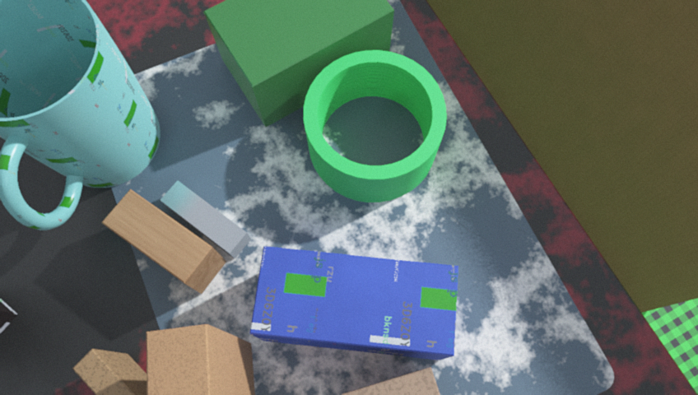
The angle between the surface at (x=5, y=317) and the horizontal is 90 deg.
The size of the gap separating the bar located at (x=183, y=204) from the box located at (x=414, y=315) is 2.5 centimeters.
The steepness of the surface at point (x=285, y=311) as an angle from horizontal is 0 deg.
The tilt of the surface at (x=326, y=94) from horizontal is 89 deg.
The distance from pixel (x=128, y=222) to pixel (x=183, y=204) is 4.2 centimeters.
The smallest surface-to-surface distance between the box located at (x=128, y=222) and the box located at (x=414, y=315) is 3.3 centimeters.
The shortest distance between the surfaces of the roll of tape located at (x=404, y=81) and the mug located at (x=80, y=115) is 10.7 centimeters.
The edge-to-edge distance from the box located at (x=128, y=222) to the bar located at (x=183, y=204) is 0.5 centimeters.
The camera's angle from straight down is 18 deg.
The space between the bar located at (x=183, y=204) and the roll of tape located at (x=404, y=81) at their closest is 6.6 centimeters.
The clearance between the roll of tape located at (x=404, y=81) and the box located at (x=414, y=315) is 5.1 centimeters.
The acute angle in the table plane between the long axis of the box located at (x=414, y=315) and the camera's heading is 83 deg.
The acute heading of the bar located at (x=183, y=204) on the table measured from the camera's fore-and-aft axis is 52 deg.
